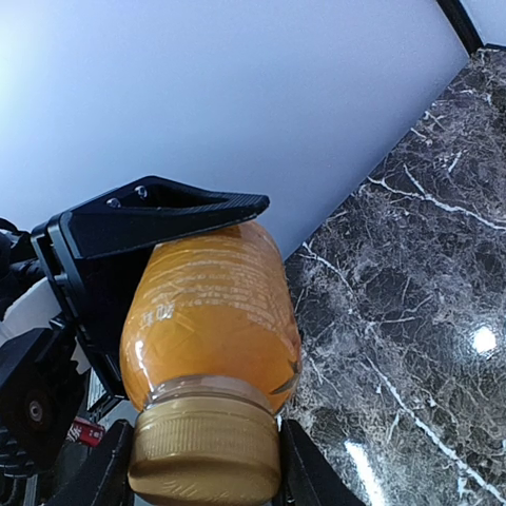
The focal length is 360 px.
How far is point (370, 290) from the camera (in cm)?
44.9
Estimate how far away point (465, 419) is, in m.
0.265
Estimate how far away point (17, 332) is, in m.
0.135
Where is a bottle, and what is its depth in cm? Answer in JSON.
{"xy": [211, 345], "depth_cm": 9.7}
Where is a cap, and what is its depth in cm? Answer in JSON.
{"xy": [205, 450], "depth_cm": 7.2}
